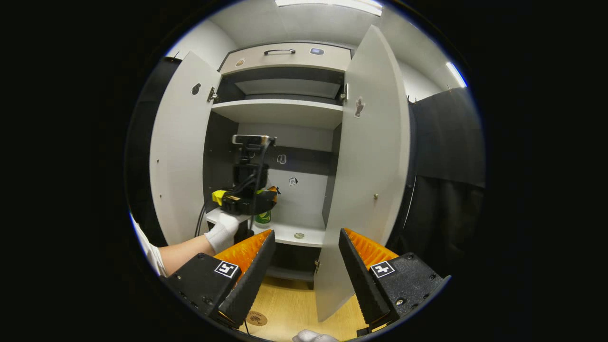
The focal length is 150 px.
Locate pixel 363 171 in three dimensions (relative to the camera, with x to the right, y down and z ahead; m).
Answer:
(0.098, -0.021, 0.225)

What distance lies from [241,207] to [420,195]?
118.0 cm

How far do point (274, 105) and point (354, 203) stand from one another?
1.220ft

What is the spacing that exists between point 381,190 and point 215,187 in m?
0.589

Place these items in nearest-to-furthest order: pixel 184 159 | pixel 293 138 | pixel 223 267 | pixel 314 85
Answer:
pixel 223 267 → pixel 184 159 → pixel 314 85 → pixel 293 138

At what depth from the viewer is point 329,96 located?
0.552 meters

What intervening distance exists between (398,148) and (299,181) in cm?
56.5

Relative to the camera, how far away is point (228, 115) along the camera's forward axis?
1.474 feet

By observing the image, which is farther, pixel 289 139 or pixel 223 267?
pixel 289 139

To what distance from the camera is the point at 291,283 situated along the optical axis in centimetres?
46.1

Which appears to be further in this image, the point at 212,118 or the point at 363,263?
the point at 212,118

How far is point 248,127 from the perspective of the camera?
628 millimetres

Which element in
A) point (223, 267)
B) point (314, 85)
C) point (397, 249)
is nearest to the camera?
point (223, 267)

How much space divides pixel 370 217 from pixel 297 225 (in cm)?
39.7

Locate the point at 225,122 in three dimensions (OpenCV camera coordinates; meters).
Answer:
(-0.341, -0.294, 0.498)

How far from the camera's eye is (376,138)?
180 mm

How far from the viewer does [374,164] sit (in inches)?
7.34

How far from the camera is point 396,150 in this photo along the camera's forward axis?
130 millimetres

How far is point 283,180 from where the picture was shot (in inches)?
26.69

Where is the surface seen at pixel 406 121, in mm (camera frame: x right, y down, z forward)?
(111, -75, 109)

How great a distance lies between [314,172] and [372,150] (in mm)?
475

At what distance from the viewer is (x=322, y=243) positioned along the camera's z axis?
41.1cm

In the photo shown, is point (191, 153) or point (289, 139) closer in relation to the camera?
point (191, 153)
